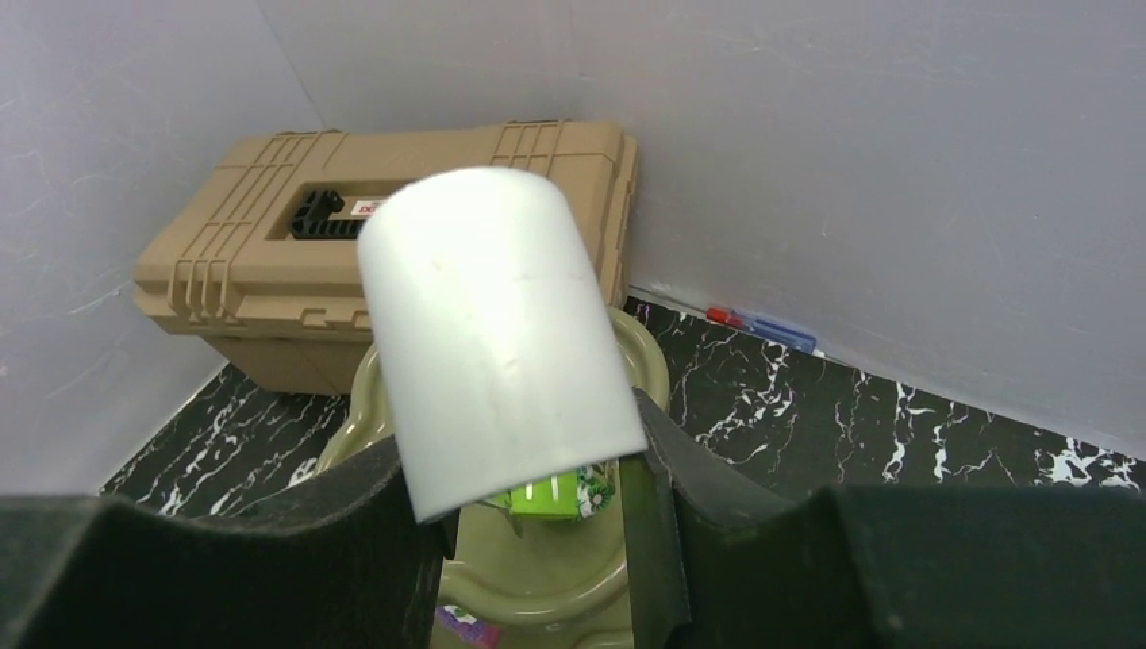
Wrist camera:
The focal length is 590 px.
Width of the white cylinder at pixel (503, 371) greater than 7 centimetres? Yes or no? No
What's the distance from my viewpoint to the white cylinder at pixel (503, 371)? 9.9 centimetres
